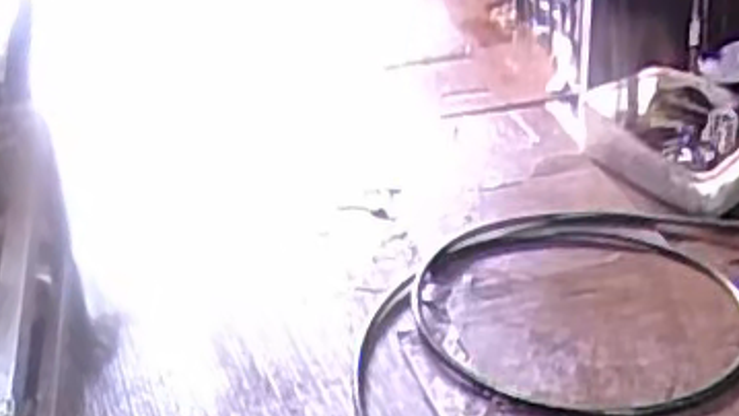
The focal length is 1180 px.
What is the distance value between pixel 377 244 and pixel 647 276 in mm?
344

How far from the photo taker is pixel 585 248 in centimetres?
150.9

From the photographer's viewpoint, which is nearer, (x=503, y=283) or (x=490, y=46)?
(x=503, y=283)

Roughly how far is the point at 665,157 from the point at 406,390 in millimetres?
527

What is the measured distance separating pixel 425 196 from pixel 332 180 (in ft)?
0.437

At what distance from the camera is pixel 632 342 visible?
1373mm

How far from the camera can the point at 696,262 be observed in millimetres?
1494

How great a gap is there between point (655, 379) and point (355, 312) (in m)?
0.356

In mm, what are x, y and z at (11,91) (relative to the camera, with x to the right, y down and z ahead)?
(-611, -198, 1965)

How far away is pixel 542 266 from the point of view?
1.473m

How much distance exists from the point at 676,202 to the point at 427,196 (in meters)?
0.324

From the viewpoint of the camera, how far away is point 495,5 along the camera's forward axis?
200.8 centimetres

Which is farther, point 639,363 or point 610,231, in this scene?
point 610,231

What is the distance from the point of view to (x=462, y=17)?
6.607ft

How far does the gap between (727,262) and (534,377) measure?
318 millimetres

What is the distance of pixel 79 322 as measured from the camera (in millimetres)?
1431

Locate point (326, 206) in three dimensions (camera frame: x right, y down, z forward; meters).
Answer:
(-0.059, -0.001, 1.601)

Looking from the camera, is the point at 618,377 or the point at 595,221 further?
the point at 595,221

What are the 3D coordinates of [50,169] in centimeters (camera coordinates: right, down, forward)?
(-41.3, -4.9, 149.6)

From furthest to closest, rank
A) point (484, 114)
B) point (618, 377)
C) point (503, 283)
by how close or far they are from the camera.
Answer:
point (484, 114), point (503, 283), point (618, 377)

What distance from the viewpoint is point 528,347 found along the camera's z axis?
1374mm

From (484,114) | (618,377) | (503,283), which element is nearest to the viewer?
(618,377)

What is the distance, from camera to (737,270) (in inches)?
57.81
